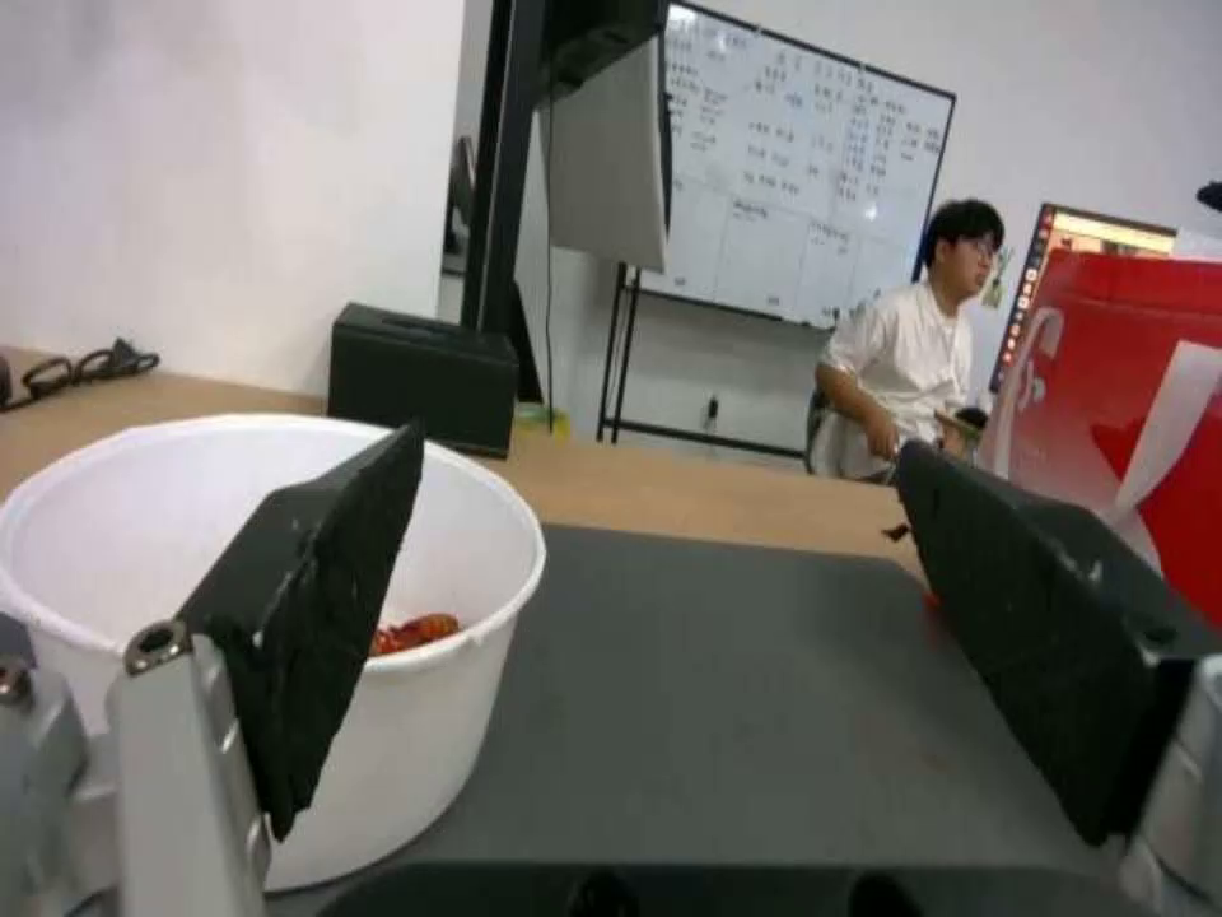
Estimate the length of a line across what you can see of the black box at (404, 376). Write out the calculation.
Physical span ≈ 19.8 cm
Edge pixels: (331, 360), (513, 400)
Span in pixels = sqrt((513 - 331)^2 + (400 - 360)^2) = 186 px
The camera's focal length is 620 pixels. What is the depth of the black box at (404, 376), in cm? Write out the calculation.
Depth = focal length * physical span / span in pixels = 620 * 19.8 / 186 = 66.0 cm
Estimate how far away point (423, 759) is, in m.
0.27
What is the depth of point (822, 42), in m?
2.90
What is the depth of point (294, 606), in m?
0.09
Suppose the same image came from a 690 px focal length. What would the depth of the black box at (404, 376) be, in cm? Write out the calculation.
Depth = focal length * physical span / span in pixels = 690 * 19.8 / 186 = 73.5 cm
